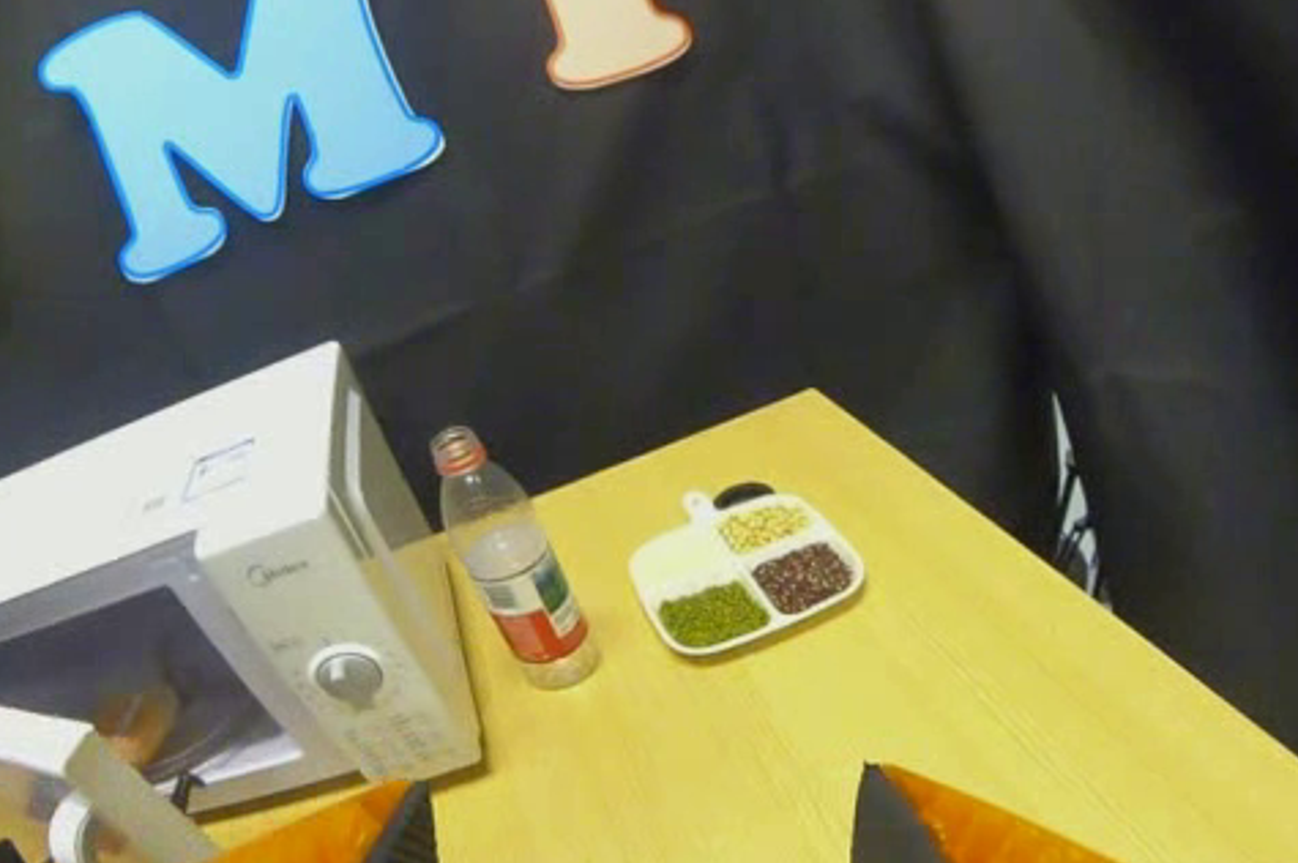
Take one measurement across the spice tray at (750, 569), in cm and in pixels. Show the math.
True size ≈ 15.2 cm
Edges: (643, 602), (826, 523)
Size in the image = √((826 - 643)² + (602 - 523)²) = 199 px
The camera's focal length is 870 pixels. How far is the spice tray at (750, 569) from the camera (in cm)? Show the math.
Distance = focal length × true size / size in the image = 870 × 15.2 / 199 = 66.5 cm
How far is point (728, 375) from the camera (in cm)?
92.3
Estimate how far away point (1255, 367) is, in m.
0.602
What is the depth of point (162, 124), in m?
0.705
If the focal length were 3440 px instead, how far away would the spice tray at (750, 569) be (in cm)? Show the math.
Distance = focal length × true size / size in the image = 3440 × 15.2 / 199 = 262.8 cm
